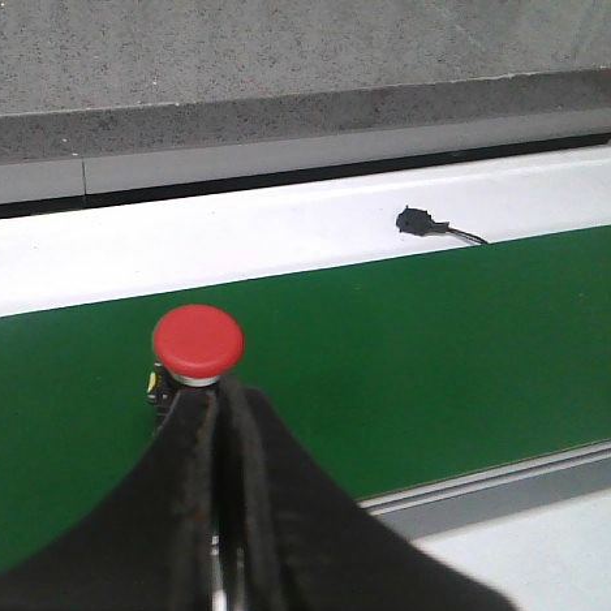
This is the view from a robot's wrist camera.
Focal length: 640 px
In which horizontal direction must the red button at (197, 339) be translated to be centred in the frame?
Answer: right
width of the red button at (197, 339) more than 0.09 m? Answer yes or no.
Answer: no
